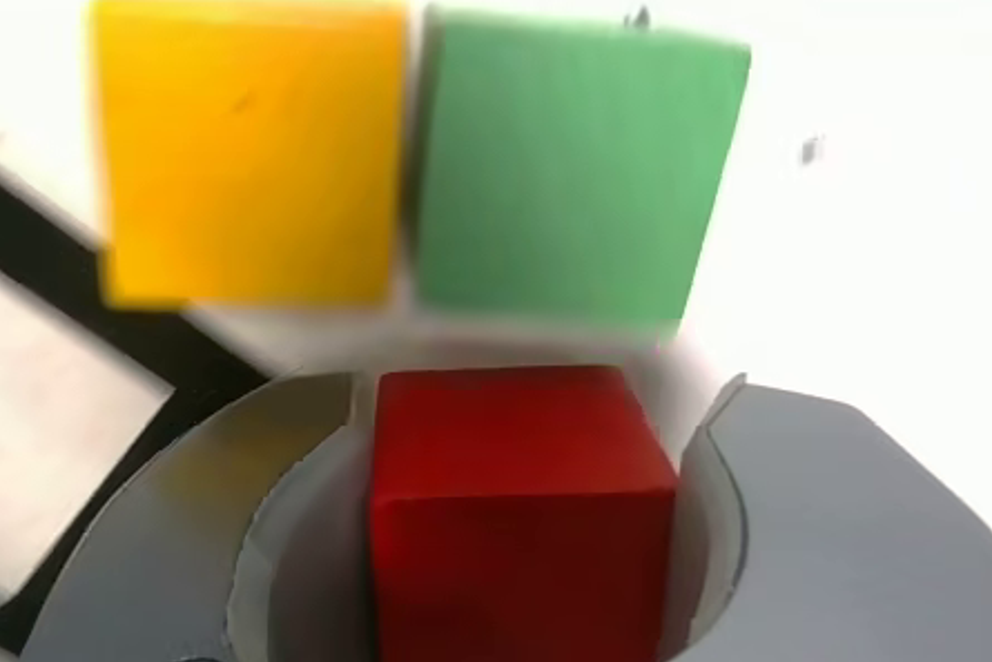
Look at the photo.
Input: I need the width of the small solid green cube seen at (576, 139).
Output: 42 millimeters
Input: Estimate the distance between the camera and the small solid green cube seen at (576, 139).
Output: 119 millimeters
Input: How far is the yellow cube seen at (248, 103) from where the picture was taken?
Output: 115 millimeters
